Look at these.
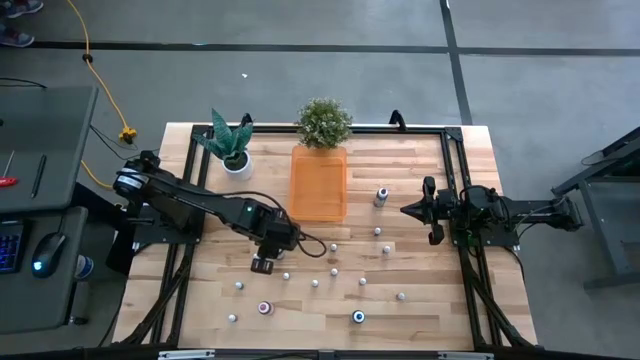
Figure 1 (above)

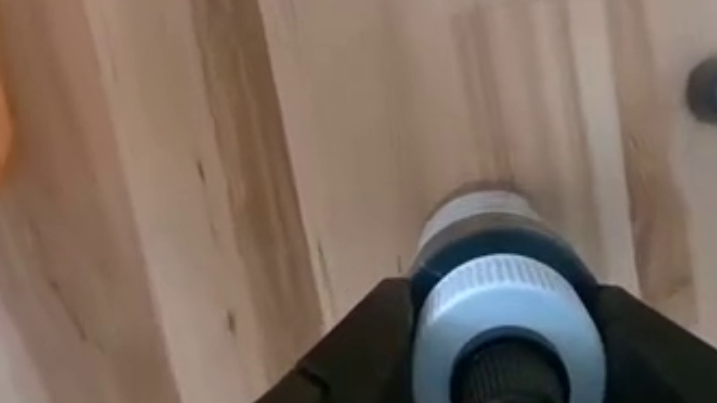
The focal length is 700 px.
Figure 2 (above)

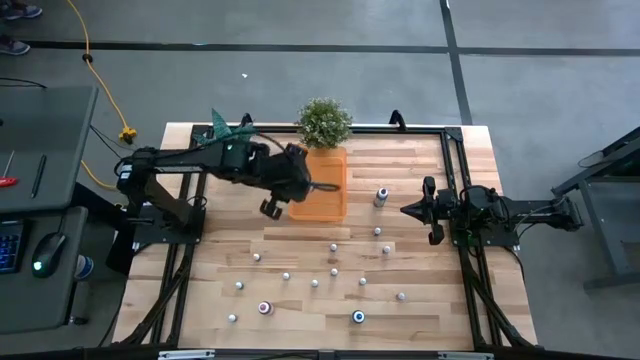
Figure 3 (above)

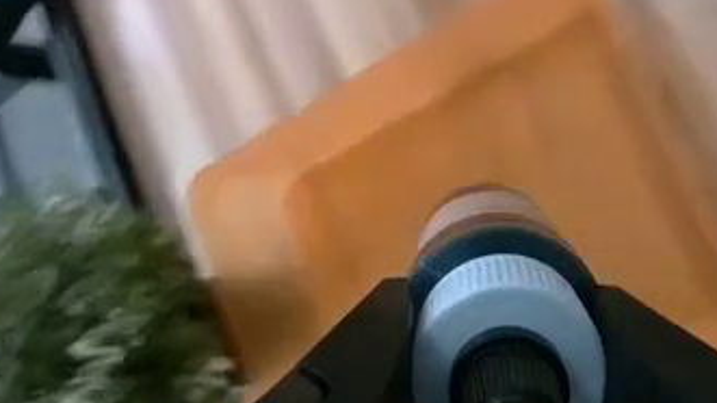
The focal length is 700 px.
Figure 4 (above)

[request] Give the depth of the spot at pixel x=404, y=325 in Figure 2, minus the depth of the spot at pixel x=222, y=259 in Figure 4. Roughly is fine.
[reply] -0.40 meters
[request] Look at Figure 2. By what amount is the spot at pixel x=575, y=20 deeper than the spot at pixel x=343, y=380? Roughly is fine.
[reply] ~0.11 meters
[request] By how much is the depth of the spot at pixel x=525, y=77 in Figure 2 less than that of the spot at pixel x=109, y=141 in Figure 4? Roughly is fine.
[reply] 0.36 meters
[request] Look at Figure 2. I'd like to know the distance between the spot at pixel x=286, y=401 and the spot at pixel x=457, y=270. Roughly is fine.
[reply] ~0.04 meters
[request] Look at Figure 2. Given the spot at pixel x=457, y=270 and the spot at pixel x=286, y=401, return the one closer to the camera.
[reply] the spot at pixel x=286, y=401
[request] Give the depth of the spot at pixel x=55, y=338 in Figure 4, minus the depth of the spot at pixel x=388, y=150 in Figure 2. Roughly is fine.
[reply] 0.13 meters
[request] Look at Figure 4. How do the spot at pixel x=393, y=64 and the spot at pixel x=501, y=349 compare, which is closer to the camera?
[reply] the spot at pixel x=501, y=349
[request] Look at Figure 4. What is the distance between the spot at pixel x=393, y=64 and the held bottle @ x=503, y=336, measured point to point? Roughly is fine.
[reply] ~0.34 meters
